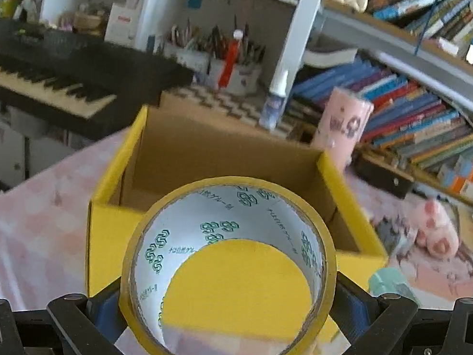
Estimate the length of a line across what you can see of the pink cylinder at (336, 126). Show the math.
True span ≈ 8.4 cm
Edges: (320, 119), (360, 137)
Span in pixels = √((360 − 320)² + (137 − 119)²) = 44 px
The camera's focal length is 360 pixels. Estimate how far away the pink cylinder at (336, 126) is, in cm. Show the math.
Depth = focal length × true span ÷ span in pixels = 360 × 8.4 ÷ 44 = 68.7 cm
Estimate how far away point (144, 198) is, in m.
0.451
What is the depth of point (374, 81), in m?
0.773
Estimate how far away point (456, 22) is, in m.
0.651
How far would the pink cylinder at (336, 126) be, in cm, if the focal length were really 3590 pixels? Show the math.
Depth = focal length × true span ÷ span in pixels = 3590 × 8.4 ÷ 44 = 685.4 cm
